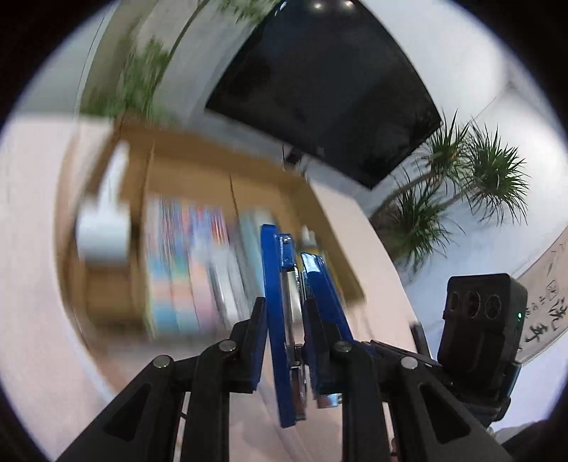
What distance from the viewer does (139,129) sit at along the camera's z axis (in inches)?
11.56

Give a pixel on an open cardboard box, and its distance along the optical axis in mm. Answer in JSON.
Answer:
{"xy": [220, 170], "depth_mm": 443}

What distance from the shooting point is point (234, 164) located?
443 mm

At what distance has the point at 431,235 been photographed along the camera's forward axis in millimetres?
1163

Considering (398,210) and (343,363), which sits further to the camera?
(398,210)

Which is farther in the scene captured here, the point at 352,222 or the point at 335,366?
the point at 352,222

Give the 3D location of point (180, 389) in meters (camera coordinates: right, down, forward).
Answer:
(-0.038, 0.053, 0.060)

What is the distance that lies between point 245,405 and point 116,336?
0.183 m

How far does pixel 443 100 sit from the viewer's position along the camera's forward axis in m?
0.822

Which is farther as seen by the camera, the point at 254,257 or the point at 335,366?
the point at 254,257

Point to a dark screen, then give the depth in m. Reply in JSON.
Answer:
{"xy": [319, 78], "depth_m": 0.627}

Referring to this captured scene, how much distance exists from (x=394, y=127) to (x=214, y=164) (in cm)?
93.3

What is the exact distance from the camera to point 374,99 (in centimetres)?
73.6

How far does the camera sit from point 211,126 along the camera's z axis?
2.988 ft

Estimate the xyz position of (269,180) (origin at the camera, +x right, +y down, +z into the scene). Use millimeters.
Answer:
(-35, -149, 508)

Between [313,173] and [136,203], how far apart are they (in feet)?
3.752

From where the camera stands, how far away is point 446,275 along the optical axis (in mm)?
1314

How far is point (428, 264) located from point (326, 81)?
4.714 feet

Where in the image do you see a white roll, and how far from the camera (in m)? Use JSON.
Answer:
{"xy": [103, 227], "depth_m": 0.169}

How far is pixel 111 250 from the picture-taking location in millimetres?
176

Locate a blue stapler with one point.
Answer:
[284, 302]
